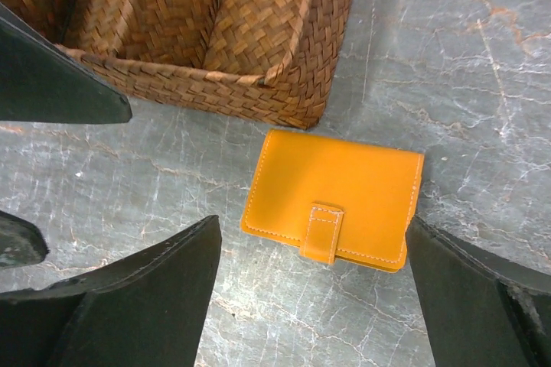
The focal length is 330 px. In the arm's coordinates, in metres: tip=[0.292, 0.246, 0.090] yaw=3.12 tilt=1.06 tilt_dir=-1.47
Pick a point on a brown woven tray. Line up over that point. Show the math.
Brown woven tray: at (233, 57)
Where the gripper would land: (333, 225)
Error right in the picture ~ -0.081 m
Error up in the picture ~ 0.131 m
Picture right, in the arm's axes = (cos(yaw), sin(yaw)) = (cos(3.12), sin(3.12)) = (-1.000, 0.022)
Picture up, in the arm's axes = (-sin(yaw), cos(yaw)) = (-0.022, -1.000)
Move = error right * picture right + error up * picture up = -0.081 * (-1.000, 0.022) + 0.131 * (-0.022, -1.000) = (0.078, -0.133) m
Target = tip + move = (0.292, 0.246) + (0.078, -0.133) = (0.370, 0.113) m
Length of the move = sqrt(0.078**2 + (-0.133)**2) = 0.154 m
Already lined up (within 0.02 m)? 0.154 >= 0.02, so no
